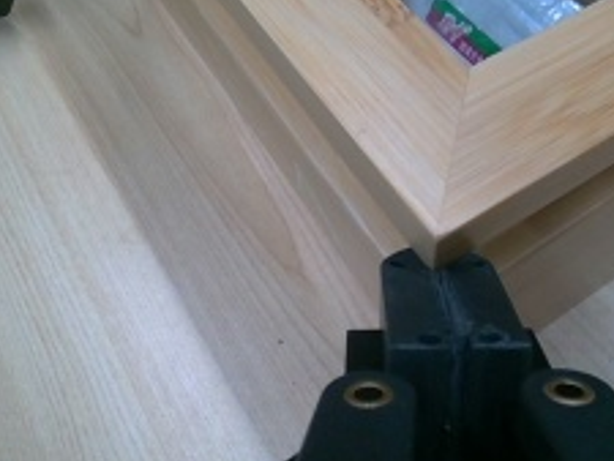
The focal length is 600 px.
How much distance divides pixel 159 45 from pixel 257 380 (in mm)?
157

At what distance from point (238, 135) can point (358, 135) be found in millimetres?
145

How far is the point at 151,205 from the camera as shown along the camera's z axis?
232 mm

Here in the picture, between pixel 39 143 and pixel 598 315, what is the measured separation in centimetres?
22.5

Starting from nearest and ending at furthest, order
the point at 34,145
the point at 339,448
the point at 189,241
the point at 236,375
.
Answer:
the point at 339,448 < the point at 236,375 < the point at 189,241 < the point at 34,145

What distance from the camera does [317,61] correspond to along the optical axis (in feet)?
0.37

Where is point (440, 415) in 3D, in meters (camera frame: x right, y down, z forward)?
(0.018, 0.024, 0.076)

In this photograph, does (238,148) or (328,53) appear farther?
(238,148)

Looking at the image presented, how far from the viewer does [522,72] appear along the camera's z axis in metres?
0.10

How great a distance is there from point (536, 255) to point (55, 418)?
0.16 m

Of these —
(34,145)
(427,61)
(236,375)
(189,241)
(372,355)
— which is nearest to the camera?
(372,355)

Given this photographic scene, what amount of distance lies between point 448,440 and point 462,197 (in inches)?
1.40

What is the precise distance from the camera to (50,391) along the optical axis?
0.679 feet

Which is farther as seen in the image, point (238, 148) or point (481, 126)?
point (238, 148)

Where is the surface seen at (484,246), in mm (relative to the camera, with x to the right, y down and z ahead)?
(31, 3, 101)

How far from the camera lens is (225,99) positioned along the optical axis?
0.25 meters

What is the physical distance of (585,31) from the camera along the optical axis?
0.343 ft

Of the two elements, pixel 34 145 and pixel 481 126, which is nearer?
pixel 481 126

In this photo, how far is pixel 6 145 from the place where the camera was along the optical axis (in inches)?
10.32

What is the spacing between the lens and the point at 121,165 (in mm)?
244

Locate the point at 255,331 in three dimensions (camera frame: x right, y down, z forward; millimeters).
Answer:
(-17, 34, 199)

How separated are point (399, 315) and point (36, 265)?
18.6 centimetres

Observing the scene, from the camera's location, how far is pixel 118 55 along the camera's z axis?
0.27 m
